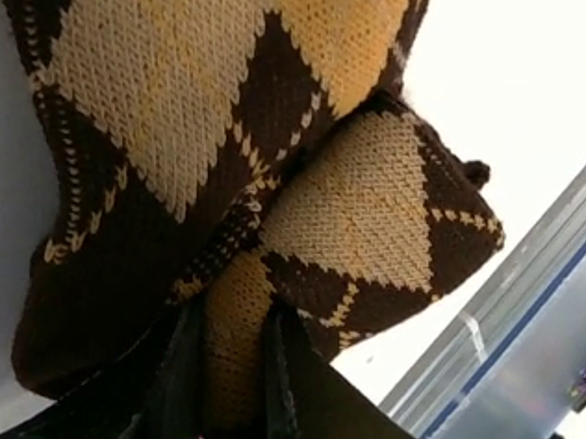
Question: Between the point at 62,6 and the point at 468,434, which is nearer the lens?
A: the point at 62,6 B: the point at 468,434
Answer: A

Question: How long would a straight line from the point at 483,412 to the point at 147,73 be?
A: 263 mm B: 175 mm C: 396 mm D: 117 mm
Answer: C

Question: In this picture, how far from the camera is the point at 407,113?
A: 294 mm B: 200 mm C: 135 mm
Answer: C

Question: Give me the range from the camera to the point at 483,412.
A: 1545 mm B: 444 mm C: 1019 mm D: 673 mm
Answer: B

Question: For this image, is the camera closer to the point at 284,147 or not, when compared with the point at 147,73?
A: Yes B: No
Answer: B

